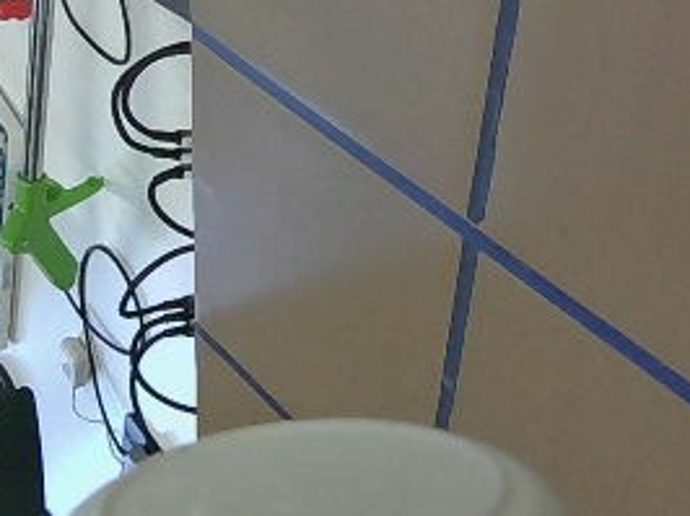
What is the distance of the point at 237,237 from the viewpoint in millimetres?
760

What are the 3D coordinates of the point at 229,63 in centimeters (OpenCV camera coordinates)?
(-6.6, -11.2, 68.9)

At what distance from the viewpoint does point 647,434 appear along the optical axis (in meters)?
0.533

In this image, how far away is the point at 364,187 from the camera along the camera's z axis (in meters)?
0.627

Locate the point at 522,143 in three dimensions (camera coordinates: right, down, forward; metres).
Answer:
(0.075, -0.049, 0.524)

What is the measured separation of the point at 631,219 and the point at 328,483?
34.9 centimetres

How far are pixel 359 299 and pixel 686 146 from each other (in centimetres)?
25.5

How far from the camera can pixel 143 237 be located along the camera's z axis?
1.047 m

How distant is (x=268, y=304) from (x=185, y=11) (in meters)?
0.205

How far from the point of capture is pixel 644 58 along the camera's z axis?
454mm

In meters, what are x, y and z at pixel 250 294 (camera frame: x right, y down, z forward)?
(-0.061, 0.023, 0.776)

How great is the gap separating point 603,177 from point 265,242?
0.282m

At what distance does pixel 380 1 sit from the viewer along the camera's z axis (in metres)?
0.560

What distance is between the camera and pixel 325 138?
639 mm

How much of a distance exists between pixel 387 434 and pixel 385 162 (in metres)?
0.442

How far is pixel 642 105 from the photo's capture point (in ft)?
1.524

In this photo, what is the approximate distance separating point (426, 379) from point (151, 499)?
49.5 centimetres

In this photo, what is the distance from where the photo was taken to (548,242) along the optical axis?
0.535 meters
